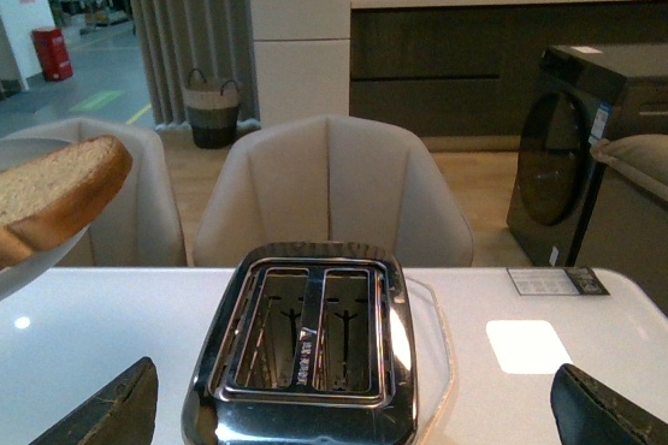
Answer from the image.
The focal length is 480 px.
If this photo were printed on thin paper and viewed from the back against a light, which side would the bread @ x=27, y=223 be on, left or right? -> Right
Suppose the bread @ x=27, y=223 is slid to the left in the camera's view while the gripper stays still. Relative to the gripper, is the bread @ x=27, y=223 moving toward it or away from it? -> Away from it
